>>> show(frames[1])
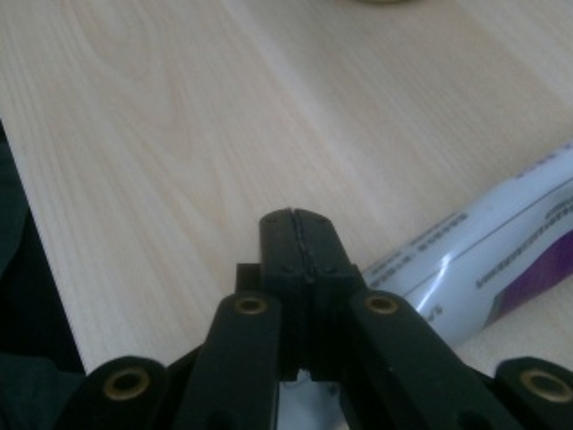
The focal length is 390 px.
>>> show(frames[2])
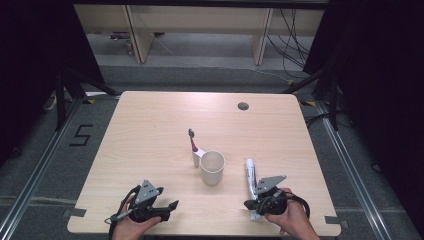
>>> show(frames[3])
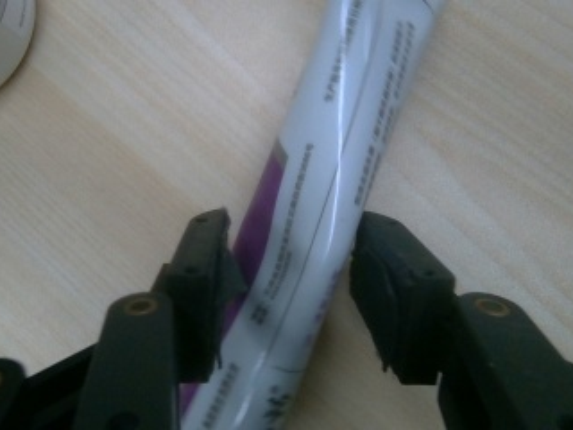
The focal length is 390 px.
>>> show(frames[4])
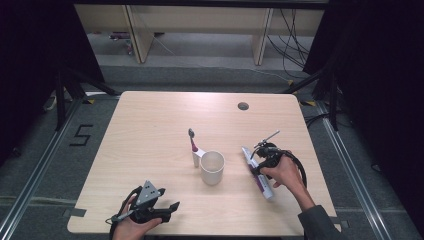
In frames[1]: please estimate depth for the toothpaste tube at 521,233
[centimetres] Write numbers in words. Ten centimetres.
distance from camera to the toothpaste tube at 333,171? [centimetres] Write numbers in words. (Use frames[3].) Eleven centimetres.
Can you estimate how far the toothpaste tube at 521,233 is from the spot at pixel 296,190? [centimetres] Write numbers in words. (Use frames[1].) Seven centimetres.
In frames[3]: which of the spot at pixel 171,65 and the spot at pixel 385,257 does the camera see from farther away The spot at pixel 171,65.
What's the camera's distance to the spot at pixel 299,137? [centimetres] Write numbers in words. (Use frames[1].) Fifteen centimetres.
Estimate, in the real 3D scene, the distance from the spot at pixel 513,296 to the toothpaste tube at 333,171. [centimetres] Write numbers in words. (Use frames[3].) Seven centimetres.
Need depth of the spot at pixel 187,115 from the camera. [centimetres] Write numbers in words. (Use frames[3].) Thirteen centimetres.
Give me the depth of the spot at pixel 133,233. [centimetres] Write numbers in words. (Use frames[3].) Thirteen centimetres.
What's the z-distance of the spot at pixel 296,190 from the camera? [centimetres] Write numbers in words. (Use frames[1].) Fourteen centimetres.
